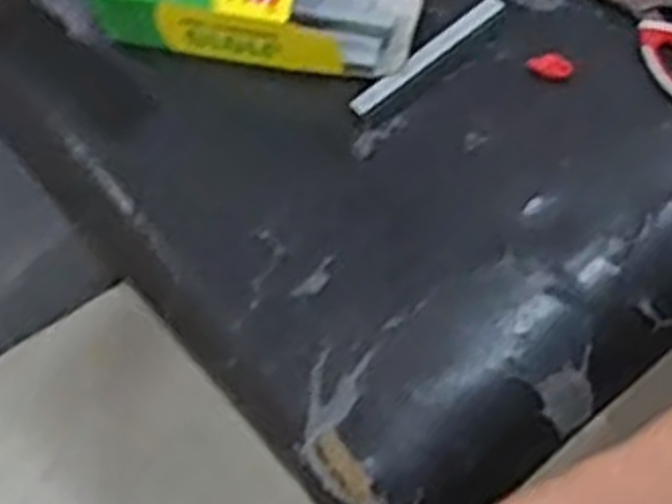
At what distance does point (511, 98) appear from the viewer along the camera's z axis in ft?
2.246

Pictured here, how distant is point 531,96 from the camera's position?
68.4cm

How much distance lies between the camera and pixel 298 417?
0.639 meters

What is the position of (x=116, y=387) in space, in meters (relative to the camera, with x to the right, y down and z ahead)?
(-0.194, 0.122, 1.095)

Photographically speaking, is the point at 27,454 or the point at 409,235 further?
the point at 27,454

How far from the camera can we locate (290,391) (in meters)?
0.644

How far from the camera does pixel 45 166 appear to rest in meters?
0.768

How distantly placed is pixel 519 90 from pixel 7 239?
2.319ft

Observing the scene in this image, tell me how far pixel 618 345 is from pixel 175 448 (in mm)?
544

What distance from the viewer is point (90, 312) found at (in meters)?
1.121

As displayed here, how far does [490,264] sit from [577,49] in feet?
0.479

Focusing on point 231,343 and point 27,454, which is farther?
point 27,454

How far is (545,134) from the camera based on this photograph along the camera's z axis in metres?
0.674

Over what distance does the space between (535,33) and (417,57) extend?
73 mm

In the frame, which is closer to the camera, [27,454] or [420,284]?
[420,284]

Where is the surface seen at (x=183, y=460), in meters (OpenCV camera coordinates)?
(-0.132, 0.184, 1.070)

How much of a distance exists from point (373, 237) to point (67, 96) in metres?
0.217

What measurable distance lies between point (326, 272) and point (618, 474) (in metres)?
0.280

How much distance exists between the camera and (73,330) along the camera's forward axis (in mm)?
1120

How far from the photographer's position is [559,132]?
672 mm

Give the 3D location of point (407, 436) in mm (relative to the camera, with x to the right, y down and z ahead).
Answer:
(38, 96, 613)
